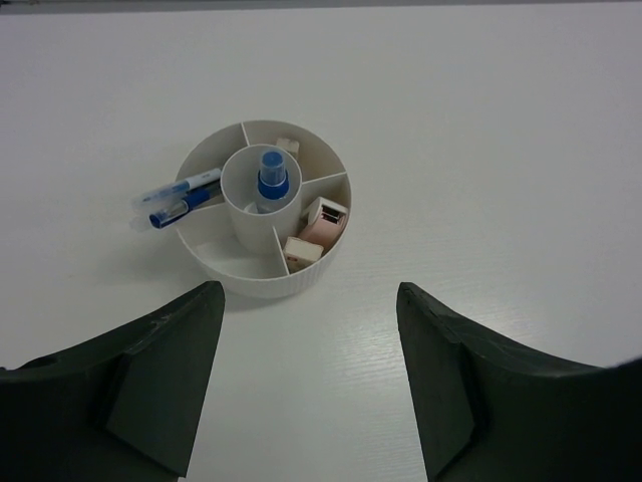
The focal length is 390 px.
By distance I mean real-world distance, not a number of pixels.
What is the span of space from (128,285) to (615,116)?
61.4 centimetres

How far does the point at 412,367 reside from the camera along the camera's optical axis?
0.12m

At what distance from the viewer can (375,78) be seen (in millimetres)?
491

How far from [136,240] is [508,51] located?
527mm

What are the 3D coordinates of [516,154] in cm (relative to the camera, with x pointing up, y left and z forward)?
(11.0, -23.0, 46.6)

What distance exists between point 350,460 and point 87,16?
60.0 centimetres

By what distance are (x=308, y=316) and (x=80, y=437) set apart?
1.030 feet

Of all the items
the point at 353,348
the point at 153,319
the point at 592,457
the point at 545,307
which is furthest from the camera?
the point at 545,307

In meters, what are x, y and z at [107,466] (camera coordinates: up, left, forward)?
(-0.043, 0.042, 0.076)

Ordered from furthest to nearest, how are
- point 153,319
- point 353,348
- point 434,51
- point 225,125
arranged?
point 434,51 → point 225,125 → point 353,348 → point 153,319

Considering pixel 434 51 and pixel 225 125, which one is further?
pixel 434 51

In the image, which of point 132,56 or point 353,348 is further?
point 132,56

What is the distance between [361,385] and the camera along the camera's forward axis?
35.8cm

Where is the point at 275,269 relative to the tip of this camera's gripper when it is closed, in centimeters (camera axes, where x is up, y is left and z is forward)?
(-0.5, 4.0, 22.1)

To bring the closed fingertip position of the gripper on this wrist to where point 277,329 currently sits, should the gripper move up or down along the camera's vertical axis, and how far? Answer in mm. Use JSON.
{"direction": "down", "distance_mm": 62}

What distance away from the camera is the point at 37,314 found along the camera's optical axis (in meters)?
0.35

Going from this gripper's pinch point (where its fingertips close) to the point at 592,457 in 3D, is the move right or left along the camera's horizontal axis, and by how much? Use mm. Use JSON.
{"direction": "right", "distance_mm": 38}

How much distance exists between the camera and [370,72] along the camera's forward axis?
49.5 centimetres

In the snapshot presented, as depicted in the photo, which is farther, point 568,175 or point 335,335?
point 568,175

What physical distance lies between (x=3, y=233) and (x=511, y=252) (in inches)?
20.38

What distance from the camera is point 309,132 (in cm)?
34.9

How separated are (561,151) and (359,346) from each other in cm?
34.8

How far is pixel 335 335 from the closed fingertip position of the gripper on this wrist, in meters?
0.23

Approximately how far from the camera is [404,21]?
532mm

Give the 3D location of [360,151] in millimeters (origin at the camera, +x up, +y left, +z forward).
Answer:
(109, -42, 450)

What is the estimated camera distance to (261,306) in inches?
14.80

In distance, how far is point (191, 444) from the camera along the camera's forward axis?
0.382 feet
